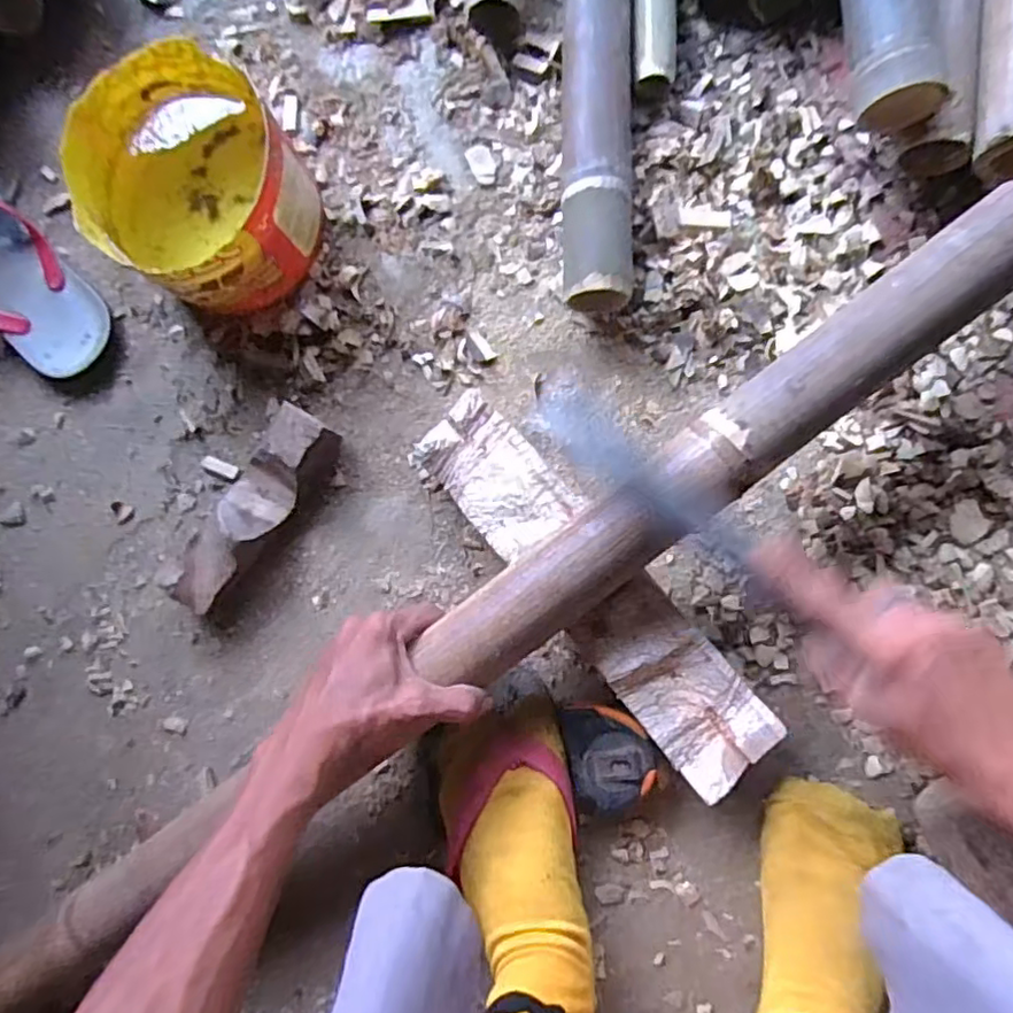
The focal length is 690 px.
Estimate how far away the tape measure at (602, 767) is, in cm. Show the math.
Opposite edges: (608, 707), (608, 816)
Actual span ≈ 7.6 cm
Span in the image = 816 - 707 = 109 px
Depth = focal length × actual span / span in the image = 690 × 7.6 / 109 = 48.1 cm
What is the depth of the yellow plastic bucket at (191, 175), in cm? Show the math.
Opposite edges: (109, 67), (265, 308)
Actual span ≈ 21.3 cm
Span in the image = √((265 - 109)² + (308 - 67)²) = 287 px
Depth = focal length × actual span / span in the image = 690 × 21.3 / 287 = 51.2 cm
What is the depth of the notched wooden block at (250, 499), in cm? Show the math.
Opposite edges: (319, 420), (191, 612)
Actual span ≈ 17.2 cm
Span in the image = √((319 - 191)² + (612 - 420)²) = 231 px
Depth = focal length × actual span / span in the image = 690 × 17.2 / 231 = 51.4 cm
